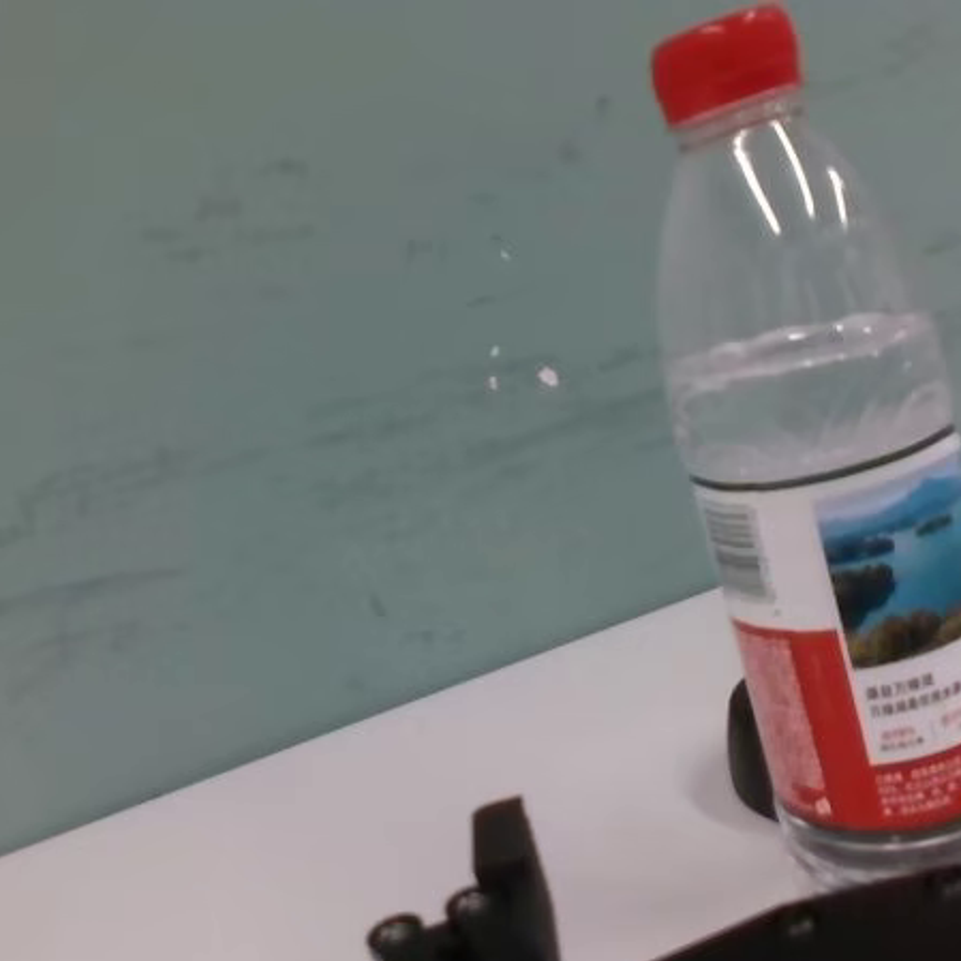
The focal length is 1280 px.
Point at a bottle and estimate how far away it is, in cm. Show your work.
Pixel: (801, 358)
Endpoints: (688, 469), (950, 416)
Span in pixels = √((950 − 688)² + (469 − 416)²) = 267 px
True span ≈ 5.9 cm
Distance from the camera = focal length × true span ÷ span in pixels = 1280 × 5.9 ÷ 267 = 28.3 cm
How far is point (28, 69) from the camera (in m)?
0.50
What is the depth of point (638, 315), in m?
0.59
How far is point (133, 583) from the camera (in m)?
0.54
